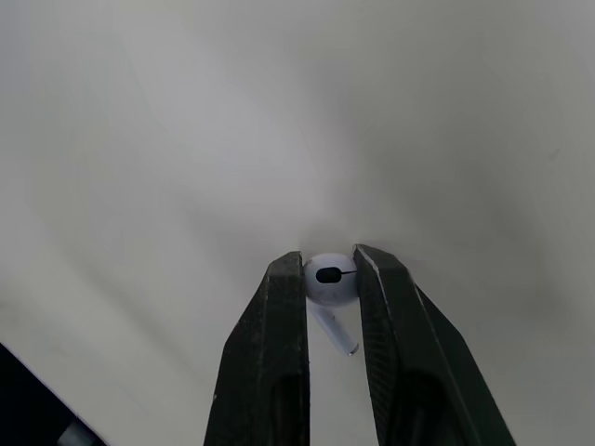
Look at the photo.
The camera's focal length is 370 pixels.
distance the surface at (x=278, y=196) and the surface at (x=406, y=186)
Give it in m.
0.037 metres

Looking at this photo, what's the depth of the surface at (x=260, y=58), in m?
0.098 metres

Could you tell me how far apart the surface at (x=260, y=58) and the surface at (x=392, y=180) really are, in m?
0.050 metres

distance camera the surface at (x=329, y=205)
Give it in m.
0.107 metres

